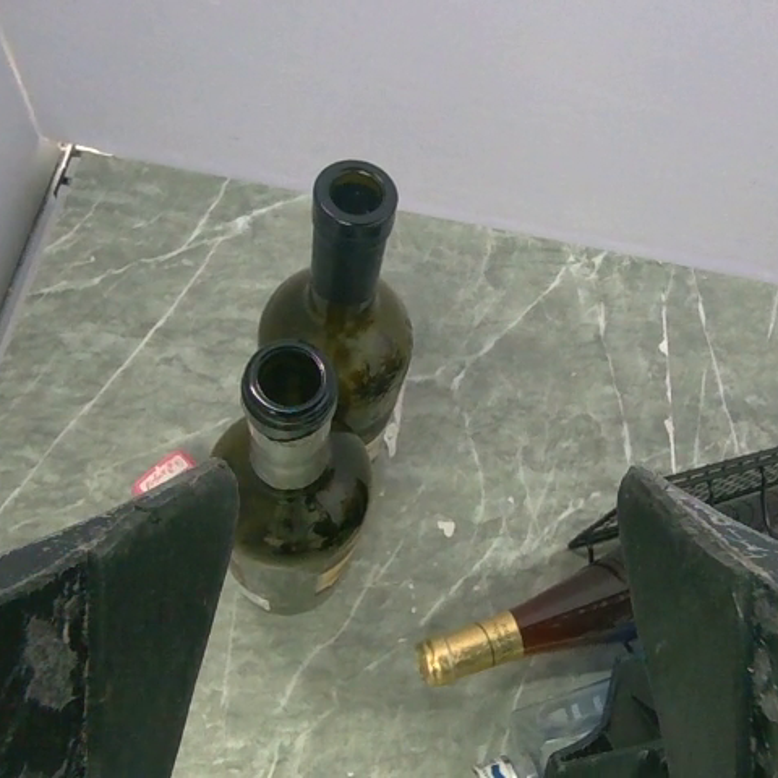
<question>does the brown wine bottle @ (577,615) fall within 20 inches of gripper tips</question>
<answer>Yes</answer>
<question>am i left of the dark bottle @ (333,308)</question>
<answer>No</answer>
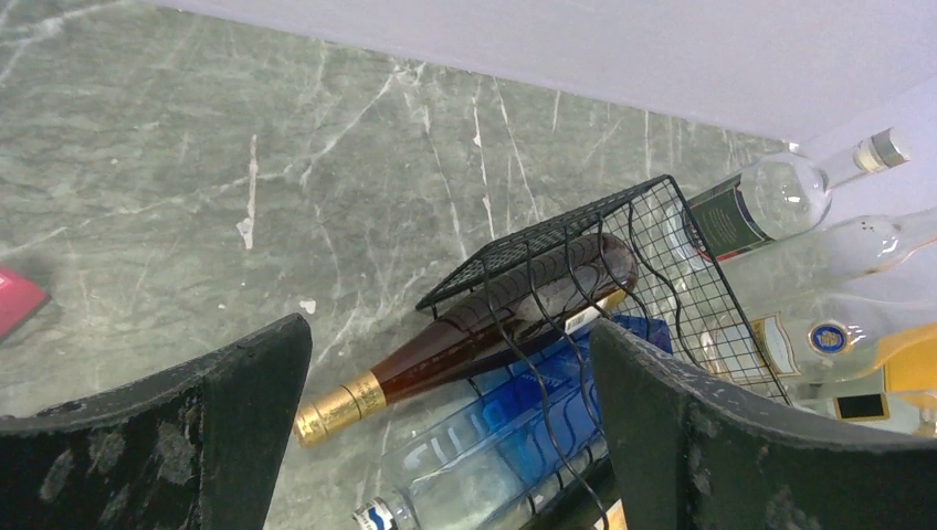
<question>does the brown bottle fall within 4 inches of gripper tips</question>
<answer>No</answer>
